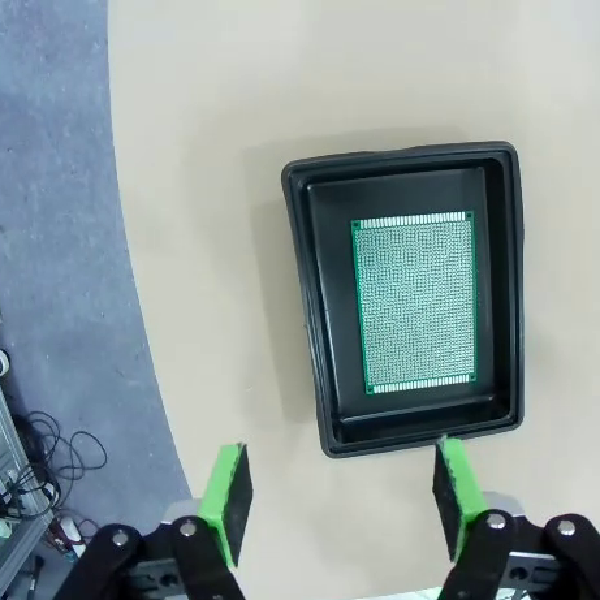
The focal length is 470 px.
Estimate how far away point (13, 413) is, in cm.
125.1
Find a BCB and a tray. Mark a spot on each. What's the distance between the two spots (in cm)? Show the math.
BCB: at (417, 303), depth ≈ 30.4 cm
Tray: at (318, 327), depth ≈ 28.3 cm
Gap in the image plane ≈ 6.5 cm
Depth gap = 30.4 − 28.3 = 2.1 cm
Distance = √(gap in the image plane² + depth gap²) = √(6.5² + 2.1²) = 6.8 cm
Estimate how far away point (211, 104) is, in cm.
26.4
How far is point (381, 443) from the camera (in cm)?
30.4
